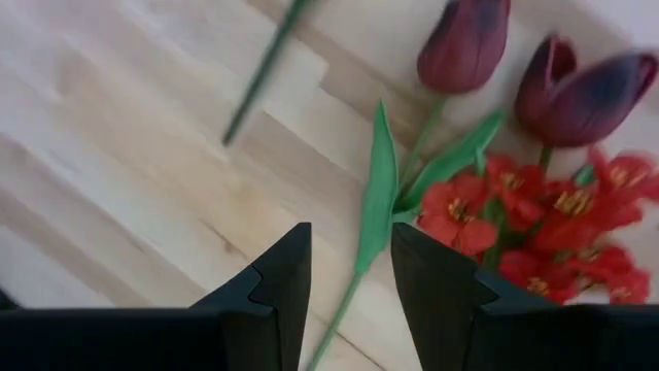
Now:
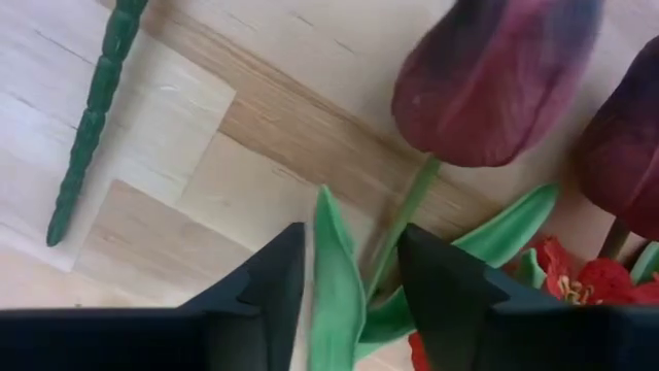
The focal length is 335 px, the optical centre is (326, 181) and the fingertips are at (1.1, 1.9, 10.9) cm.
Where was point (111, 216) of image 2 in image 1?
[258, 132]
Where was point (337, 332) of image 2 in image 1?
[380, 204]
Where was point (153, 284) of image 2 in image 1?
[275, 180]
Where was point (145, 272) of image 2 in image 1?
[271, 171]
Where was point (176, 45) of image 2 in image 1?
[304, 41]
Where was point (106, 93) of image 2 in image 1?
[268, 63]
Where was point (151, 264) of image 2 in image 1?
[275, 165]
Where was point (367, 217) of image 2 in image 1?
[400, 145]
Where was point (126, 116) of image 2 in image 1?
[272, 78]
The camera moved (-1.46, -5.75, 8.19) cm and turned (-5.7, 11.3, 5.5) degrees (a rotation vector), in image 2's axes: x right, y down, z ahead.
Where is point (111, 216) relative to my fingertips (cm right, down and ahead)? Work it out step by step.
In image 1: (258, 132)
Lens distortion: small
With the camera's turn undone = (258, 132) rotated by (5.7, -11.3, -5.5) degrees = (177, 104)
Disparity in y = 104 − 216 = -112 px
Pixels from centre = 104 − 181 = -77 px
Depth = (focal length × move down − pixels from centre × move ahead) ÷ disparity = (335 × (-5.75) − (-77) × 8.19) ÷ (-112) = (-1926.25 − (-630.63)) ÷ (-112) = -1295.62 ÷ (-112) = 11.6 cm
Right of the camera = (x − centre x) × depth ÷ focal length = (111 − 326) × 11.6 ÷ 335 = -7.4 cm
Down from the camera = (y − centre y) × depth ÷ focal length = (216 − 181) × 11.6 ÷ 335 = 1.2 cm
From the fingertips = (right, down, depth) − fingertips = (-7.4, 1.2, 11.6) − (1.1, 1.9, 10.9) = (-8.5, -0.7, 0.7) cm
Would closing now pinch that exact spot? no
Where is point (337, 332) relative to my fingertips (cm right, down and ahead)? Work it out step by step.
In image 1: (380, 204)
Lens distortion: small
With the camera's turn undone = (380, 204) rotated by (5.7, -11.3, -5.5) degrees = (314, 168)
Disparity in y = 168 − 332 = -164 px
Pixels from centre = 168 − 181 = -13 px
Depth = (focal length × move down − pixels from centre × move ahead) ÷ disparity = (335 × (-5.75) − (-13) × 8.19) ÷ (-164) = (-1926.25 − (-106.47)) ÷ (-164) = -1819.78 ÷ (-164) = 11.1 cm
Right of the camera = (x − centre x) × depth ÷ focal length = (337 − 326) × 11.1 ÷ 335 = 0.4 cm
Down from the camera = (y − centre y) × depth ÷ focal length = (332 − 181) × 11.1 ÷ 335 = 5.0 cm
From the fingertips = (right, down, depth) − fingertips = (0.4, 5.0, 11.1) − (1.1, 1.9, 10.9) = (-0.7, 3.1, 0.2) cm
Would closing now pinch that exact spot? no
